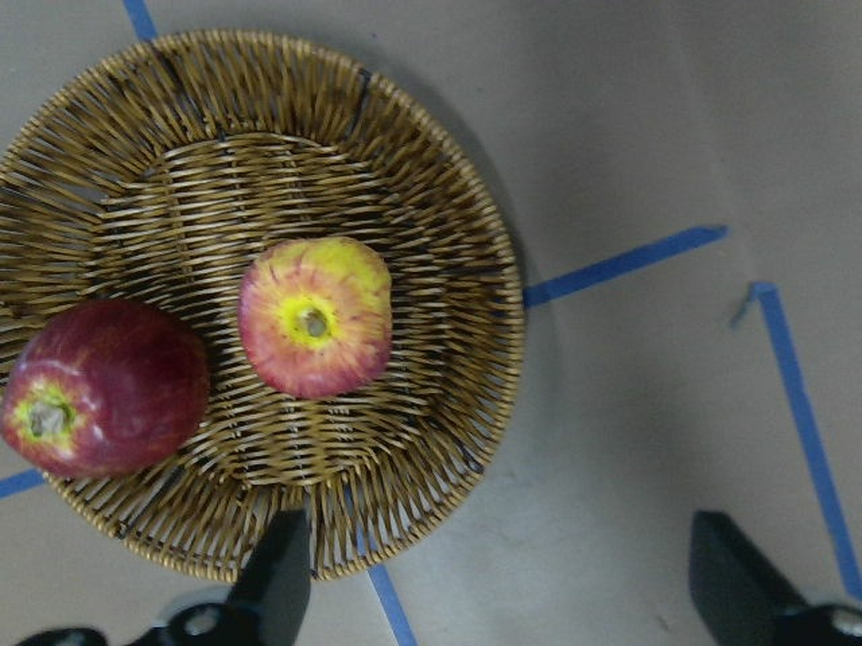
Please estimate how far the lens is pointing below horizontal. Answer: around 80°
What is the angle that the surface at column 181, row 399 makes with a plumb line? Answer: around 20°
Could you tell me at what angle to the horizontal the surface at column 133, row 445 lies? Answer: around 45°
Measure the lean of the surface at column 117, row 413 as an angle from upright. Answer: around 52°
